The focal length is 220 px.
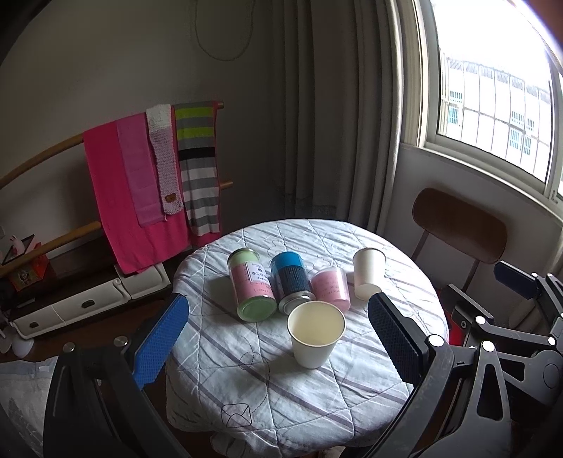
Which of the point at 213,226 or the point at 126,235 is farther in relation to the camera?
the point at 213,226

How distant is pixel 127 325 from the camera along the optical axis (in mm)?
1064

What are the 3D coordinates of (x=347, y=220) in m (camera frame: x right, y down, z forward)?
(0.386, -0.067, 1.143)

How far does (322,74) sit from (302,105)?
0.742ft

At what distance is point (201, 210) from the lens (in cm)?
114.0

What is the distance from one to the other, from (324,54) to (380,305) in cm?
122.8

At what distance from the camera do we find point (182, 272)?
1.504 feet

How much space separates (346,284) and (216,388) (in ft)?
0.887

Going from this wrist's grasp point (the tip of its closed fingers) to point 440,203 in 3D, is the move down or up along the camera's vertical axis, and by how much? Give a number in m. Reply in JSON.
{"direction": "up", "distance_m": 0.150}

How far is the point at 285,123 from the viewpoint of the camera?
1.277 meters

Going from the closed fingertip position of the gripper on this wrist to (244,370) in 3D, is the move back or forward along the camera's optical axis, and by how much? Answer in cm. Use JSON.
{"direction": "forward", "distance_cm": 13.8}

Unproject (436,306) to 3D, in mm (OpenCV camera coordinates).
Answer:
(335, 155, 342)

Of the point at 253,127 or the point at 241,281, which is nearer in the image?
the point at 241,281

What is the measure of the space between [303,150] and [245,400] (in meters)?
1.233

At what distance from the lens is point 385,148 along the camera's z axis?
78.9 centimetres

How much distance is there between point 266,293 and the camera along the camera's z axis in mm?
335

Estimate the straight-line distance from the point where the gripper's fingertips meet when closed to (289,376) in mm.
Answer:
217

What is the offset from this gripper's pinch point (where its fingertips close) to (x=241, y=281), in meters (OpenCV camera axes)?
(-0.058, 0.048, 0.223)

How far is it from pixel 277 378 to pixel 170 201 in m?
1.001

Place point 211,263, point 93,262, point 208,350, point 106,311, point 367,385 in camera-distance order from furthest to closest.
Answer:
point 106,311 → point 93,262 → point 211,263 → point 208,350 → point 367,385

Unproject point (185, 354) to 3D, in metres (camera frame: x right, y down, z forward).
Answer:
(-0.145, 0.196, 0.285)

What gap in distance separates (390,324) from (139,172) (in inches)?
44.60

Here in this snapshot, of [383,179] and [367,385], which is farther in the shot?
[383,179]

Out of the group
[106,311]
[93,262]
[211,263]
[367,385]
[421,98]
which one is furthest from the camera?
[106,311]

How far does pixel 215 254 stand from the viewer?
20.08 inches

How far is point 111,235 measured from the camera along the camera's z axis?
0.883 metres

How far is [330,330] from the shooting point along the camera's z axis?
269 millimetres
